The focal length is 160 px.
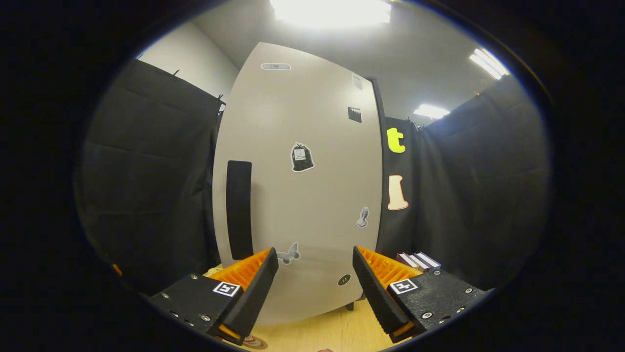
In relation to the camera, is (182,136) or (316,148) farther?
(182,136)

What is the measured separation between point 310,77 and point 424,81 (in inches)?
105.16

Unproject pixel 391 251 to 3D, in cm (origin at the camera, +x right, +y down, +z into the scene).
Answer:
(57.9, 59.3, 91.8)

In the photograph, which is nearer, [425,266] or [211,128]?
[425,266]

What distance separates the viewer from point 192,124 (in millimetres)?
864

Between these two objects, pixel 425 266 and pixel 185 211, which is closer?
pixel 425 266

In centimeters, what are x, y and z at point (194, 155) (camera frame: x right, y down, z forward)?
(-87.7, -20.2, 90.9)

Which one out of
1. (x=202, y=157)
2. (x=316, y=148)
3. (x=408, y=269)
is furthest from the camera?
(x=202, y=157)

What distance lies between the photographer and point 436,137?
91.5cm

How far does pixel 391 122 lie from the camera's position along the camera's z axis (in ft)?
4.135

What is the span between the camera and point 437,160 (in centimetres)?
90.8

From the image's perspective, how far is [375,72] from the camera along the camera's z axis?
1703mm

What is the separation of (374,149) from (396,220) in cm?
90.3

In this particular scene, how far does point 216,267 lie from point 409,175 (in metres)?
1.451

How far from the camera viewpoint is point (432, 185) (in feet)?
3.037

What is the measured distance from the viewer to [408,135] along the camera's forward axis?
1.213m

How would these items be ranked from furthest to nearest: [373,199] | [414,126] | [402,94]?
[402,94], [414,126], [373,199]

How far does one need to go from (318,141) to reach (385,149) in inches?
7.36

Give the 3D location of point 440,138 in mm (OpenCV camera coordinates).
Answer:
(991, -355, 862)

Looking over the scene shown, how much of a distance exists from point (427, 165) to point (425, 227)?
0.550 metres

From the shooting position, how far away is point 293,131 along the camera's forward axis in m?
0.233

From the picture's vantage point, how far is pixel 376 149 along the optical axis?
33.2 centimetres

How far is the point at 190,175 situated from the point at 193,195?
166 mm
